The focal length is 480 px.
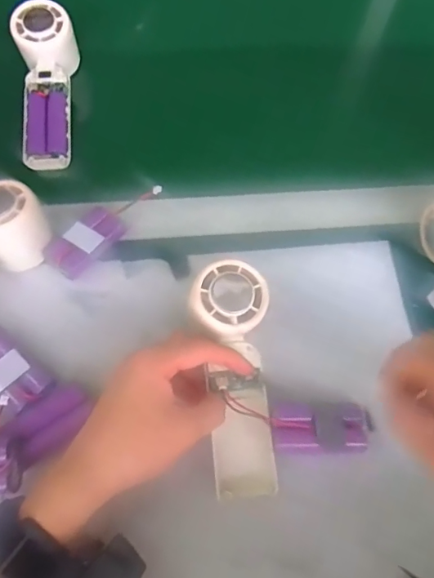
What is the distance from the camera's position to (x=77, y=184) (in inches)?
29.53

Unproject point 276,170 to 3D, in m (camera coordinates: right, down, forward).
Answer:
(0.111, -0.222, 0.900)

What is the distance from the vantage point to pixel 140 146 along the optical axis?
2.600 ft

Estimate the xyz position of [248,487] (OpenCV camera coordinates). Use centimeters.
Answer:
(2.2, 13.9, 33.6)

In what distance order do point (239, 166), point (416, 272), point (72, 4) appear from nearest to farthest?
point (416, 272)
point (72, 4)
point (239, 166)

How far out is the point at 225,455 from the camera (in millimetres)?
340

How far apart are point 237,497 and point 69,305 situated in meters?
0.195

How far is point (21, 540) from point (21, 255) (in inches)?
8.47

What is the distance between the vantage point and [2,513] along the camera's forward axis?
11.31 inches

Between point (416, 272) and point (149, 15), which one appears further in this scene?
point (149, 15)

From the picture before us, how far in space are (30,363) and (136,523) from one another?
13.7 cm

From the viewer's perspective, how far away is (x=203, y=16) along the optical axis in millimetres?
730

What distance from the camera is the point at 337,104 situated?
33.45 inches

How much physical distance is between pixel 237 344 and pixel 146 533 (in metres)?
0.142

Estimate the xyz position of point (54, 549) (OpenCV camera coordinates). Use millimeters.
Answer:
(-95, 152, 280)

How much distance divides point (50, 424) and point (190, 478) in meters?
0.108

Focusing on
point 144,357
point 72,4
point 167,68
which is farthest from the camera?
point 167,68

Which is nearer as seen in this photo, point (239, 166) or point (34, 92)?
point (34, 92)

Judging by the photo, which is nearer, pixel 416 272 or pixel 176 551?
pixel 176 551

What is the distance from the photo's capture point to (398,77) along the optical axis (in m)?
0.801

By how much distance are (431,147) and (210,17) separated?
0.420 m

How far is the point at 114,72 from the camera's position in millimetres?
732

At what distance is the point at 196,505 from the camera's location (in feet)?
1.091
